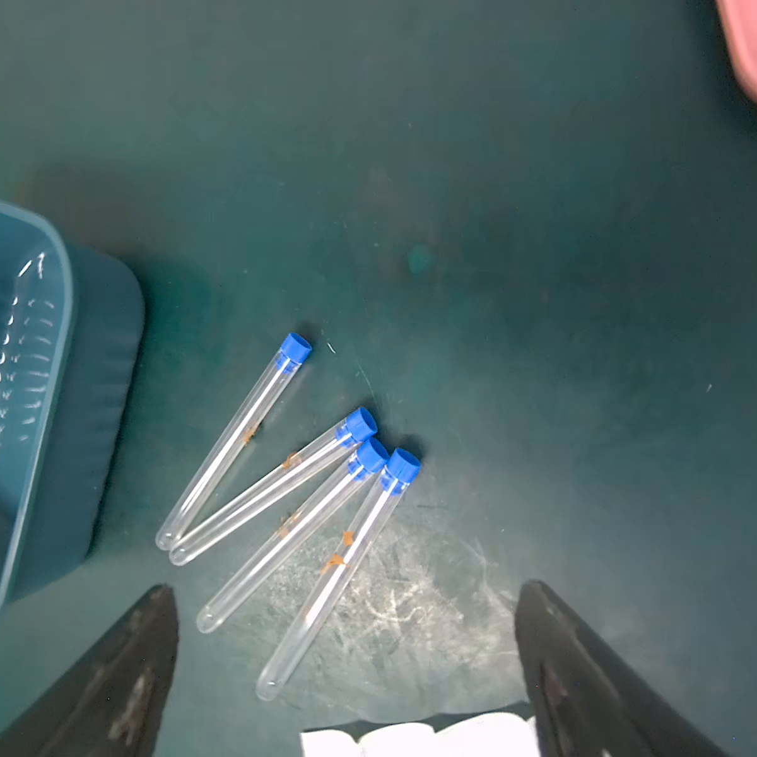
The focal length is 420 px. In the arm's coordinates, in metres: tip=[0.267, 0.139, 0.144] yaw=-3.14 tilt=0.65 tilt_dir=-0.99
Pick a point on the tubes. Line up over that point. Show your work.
Tubes: at (291, 530)
Going straight down, the gripper lands at: (442, 494)
Offset right in the image ≈ -0.088 m
Offset up in the image ≈ -0.028 m
Image right, in the arm's axes = (cos(yaw), sin(yaw)) = (cos(-3.14), sin(-3.14)) = (-1.000, -0.002)
Image up, in the arm's axes = (-sin(yaw), cos(yaw)) = (0.002, -1.000)
Move = offset right · image right + offset up · image up = -0.088 · (-1.000, -0.002) + (-0.028) · (0.002, -1.000) = (0.088, 0.028) m
Target = tip + move = (0.267, 0.139) + (0.088, 0.028) = (0.355, 0.167) m
Length of the move = √(0.088² + 0.028²) = 0.092 m
Lined up before moving (within 0.02 m)? 0.092 ≥ 0.02, so no
